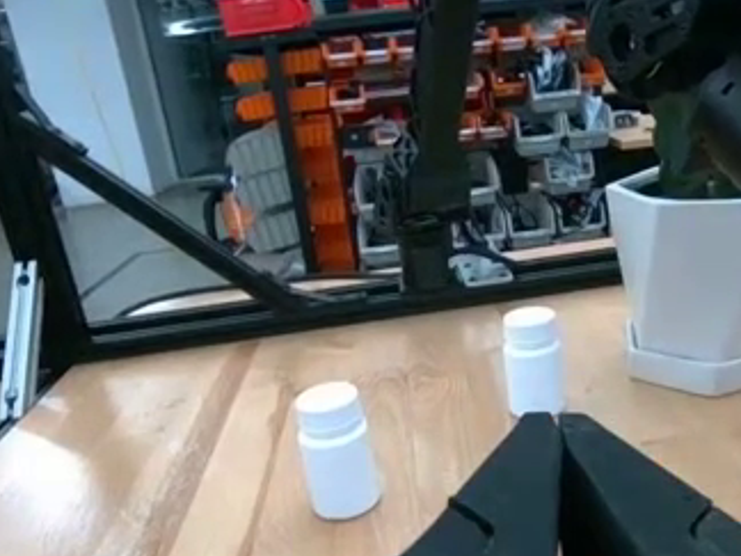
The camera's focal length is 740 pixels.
[request] The white cap seen at column 529, row 323 is how far from the bottle seen at column 341, row 472?
A: 23.0 cm B: 15.9 cm
[reply] B
[request] What gripper opening do I need for the bottle seen at column 341, row 472?
A: 3.8 cm B: 7.3 cm
[reply] A
[request] What is the longest measurement of the bottle seen at column 341, row 472?
A: 7.9 cm B: 15.7 cm
[reply] A
[request] Can you see whether the white cap seen at column 529, row 323 or the bottle seen at column 341, row 472 is farther from the camera?
A: the bottle B: the white cap
[reply] B
